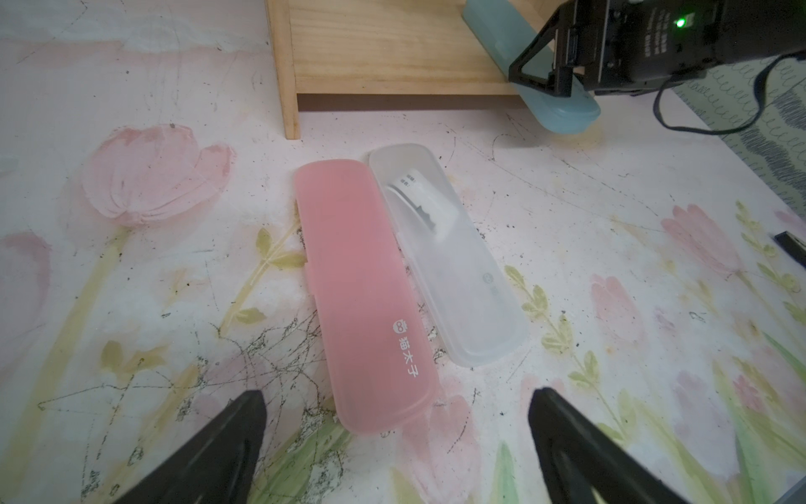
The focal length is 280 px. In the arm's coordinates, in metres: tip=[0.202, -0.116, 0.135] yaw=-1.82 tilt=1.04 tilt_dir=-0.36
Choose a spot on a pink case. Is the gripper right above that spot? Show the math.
Pink case: at (367, 297)
Spot straight below the gripper: (366, 420)
Error right in the picture ≈ -0.004 m
Error up in the picture ≈ 0.076 m
Picture right, in the arm's axes = (cos(yaw), sin(yaw)) = (cos(-1.82), sin(-1.82)) = (-0.247, -0.969)
Picture up, in the arm's axes = (-sin(yaw), cos(yaw)) = (0.969, -0.247)
Move = error right × picture right + error up × picture up = -0.004 × (-0.247, -0.969) + 0.076 × (0.969, -0.247) = (0.075, -0.015) m
New position = tip + move = (0.202, -0.116) + (0.075, -0.015) = (0.277, -0.131) m
Length of the move = √(0.075² + (-0.015)²) = 0.076 m
Lined up (within 0.02 m)? 0.076 ≥ 0.02, so no
